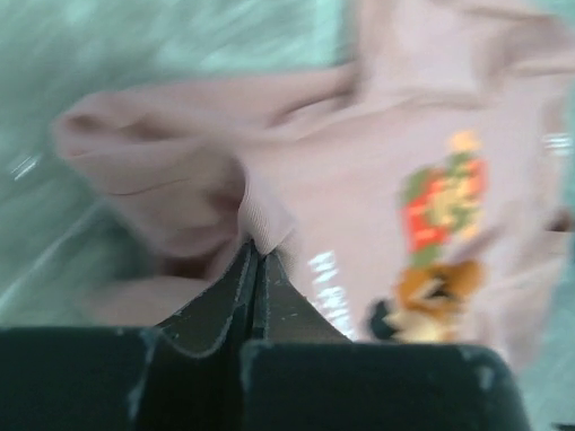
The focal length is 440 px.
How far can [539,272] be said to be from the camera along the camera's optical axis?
43.4 cm

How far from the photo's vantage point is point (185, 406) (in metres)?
0.05

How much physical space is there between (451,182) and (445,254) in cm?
5.9

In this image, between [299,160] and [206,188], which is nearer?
[206,188]

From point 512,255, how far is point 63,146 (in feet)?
1.28

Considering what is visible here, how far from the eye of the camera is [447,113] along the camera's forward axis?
31.6 cm

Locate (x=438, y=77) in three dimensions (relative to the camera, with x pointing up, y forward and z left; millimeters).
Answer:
(94, 298, -102)

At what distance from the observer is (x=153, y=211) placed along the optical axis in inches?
7.37

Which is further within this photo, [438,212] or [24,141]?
[438,212]

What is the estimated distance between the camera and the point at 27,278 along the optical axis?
173mm

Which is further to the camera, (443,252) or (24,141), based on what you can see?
(443,252)

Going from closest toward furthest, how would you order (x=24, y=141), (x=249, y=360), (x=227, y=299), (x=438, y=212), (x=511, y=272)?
(x=249, y=360)
(x=227, y=299)
(x=24, y=141)
(x=438, y=212)
(x=511, y=272)

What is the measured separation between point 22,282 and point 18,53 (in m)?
0.09

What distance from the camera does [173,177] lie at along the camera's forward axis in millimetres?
185

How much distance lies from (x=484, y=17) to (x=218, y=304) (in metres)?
0.32

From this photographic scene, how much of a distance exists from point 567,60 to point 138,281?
31.2cm

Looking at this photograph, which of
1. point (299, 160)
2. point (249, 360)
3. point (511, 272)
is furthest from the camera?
point (511, 272)

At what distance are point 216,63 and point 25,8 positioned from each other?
0.08 m

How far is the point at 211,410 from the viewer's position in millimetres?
55

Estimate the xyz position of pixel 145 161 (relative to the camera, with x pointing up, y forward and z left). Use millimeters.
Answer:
(22, 175, 57)

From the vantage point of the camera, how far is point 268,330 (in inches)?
3.11

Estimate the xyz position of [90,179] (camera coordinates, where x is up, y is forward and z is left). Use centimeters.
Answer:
(1.4, 16.9, 7.6)

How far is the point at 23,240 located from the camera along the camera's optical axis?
16.9 cm
